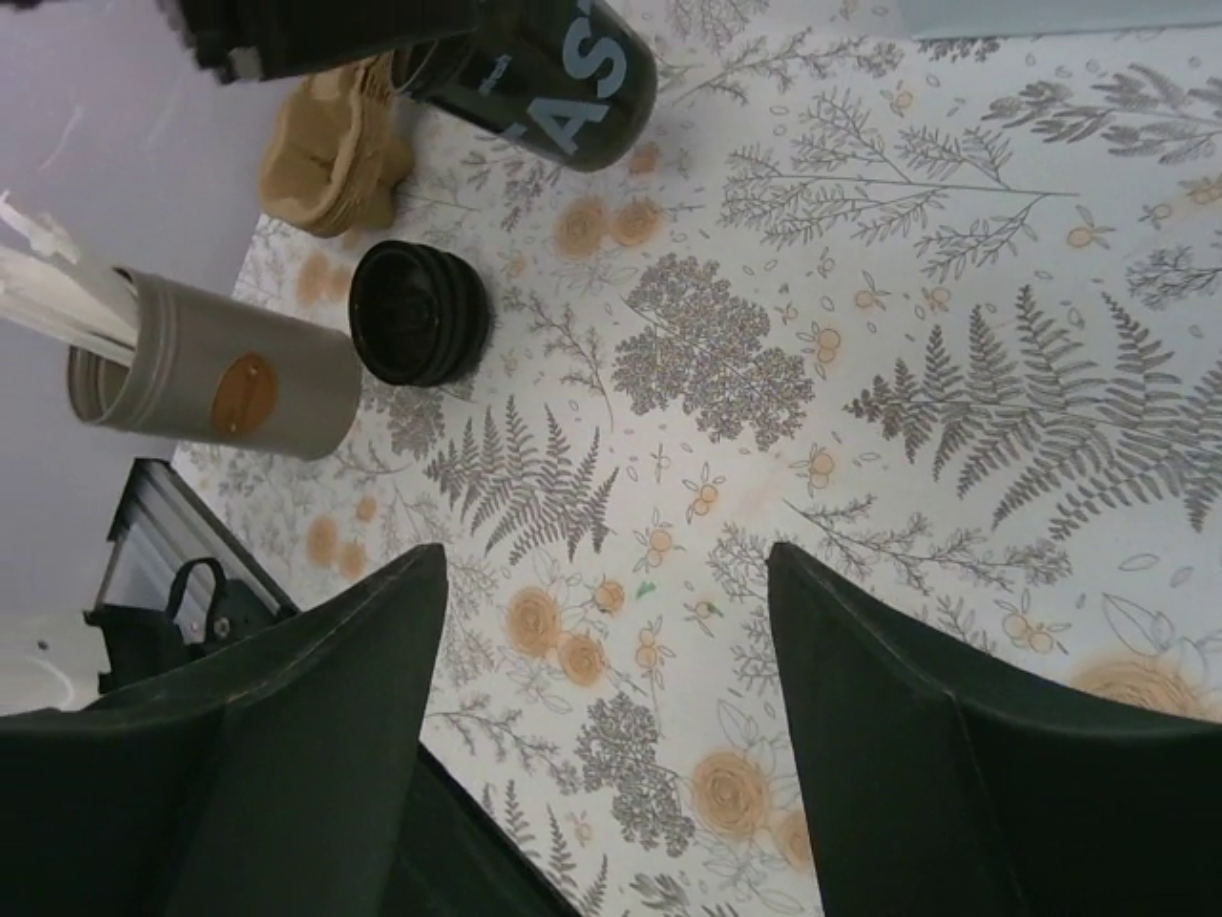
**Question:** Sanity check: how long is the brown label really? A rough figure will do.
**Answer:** roughly 5 cm

